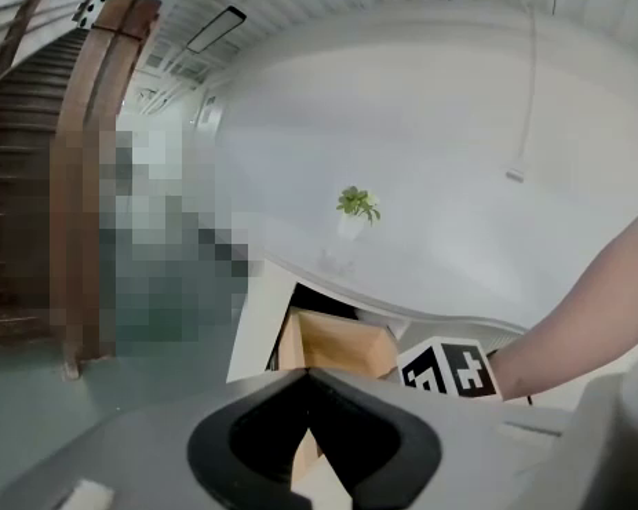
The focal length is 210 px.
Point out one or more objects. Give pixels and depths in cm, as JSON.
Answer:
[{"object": "drawer", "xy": [335, 345], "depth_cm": 43.2}]

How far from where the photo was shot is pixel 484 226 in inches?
34.56

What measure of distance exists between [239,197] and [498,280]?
220.2cm

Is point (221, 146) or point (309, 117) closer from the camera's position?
point (309, 117)

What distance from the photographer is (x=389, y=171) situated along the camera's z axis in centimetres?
116.8

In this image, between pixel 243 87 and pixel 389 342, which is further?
pixel 243 87

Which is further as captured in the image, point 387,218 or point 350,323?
point 387,218

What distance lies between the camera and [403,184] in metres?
1.120

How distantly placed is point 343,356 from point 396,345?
123 millimetres

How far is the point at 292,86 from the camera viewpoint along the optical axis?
1.633 metres

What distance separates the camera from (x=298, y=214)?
156.9 cm

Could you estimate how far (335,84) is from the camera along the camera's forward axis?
1.374 metres

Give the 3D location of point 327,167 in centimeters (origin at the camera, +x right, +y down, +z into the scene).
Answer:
(6.1, -62.1, 142.0)

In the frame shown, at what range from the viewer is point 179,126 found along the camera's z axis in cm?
321.7

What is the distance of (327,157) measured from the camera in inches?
55.97

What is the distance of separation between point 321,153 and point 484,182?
41.56 inches

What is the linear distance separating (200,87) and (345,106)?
11.666 ft

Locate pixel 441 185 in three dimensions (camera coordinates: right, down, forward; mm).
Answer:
(650, -374, 1000)
